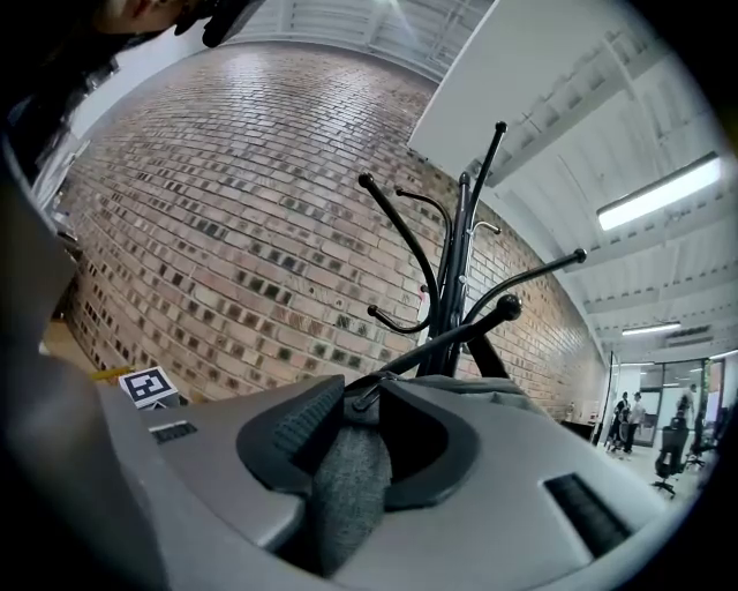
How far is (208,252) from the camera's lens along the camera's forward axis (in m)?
0.53

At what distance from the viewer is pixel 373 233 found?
727 mm

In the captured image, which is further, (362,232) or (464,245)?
(362,232)

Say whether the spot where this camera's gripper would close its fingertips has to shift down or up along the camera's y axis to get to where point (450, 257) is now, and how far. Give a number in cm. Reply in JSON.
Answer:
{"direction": "up", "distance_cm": 10.7}

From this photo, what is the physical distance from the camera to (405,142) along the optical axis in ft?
3.05

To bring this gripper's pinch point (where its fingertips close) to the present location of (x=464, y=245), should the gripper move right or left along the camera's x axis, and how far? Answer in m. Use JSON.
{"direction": "right", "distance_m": 0.168}

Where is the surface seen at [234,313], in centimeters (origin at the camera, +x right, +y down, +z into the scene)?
(-45.9, 7.5, 52.9)

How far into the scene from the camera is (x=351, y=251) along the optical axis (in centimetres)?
68.6

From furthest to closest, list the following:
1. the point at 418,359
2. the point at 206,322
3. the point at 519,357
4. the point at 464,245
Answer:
1. the point at 519,357
2. the point at 206,322
3. the point at 464,245
4. the point at 418,359

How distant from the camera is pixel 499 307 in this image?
12.1cm

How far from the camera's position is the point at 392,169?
840mm

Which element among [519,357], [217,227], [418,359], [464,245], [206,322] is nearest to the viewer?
[418,359]

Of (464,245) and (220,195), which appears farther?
(220,195)

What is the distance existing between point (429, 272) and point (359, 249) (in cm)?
50.0

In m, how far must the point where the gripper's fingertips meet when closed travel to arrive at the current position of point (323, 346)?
0.53

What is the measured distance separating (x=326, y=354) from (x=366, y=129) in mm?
1289

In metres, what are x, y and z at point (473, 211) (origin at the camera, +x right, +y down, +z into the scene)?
(0.195, -0.144, 0.267)

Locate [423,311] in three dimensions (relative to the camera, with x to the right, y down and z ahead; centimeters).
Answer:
(25.3, 8.1, 72.1)

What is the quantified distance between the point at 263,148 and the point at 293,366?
1040 millimetres

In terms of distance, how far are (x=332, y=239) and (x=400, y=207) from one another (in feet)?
1.27

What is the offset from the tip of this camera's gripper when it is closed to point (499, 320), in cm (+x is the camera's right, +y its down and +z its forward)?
(12.0, -2.9, 1.7)

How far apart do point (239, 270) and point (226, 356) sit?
31.0 cm

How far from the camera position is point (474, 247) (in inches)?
34.99

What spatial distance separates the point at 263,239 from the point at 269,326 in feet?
1.08

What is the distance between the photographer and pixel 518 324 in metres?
0.90

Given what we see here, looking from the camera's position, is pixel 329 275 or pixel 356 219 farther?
pixel 356 219

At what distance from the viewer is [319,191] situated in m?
0.70
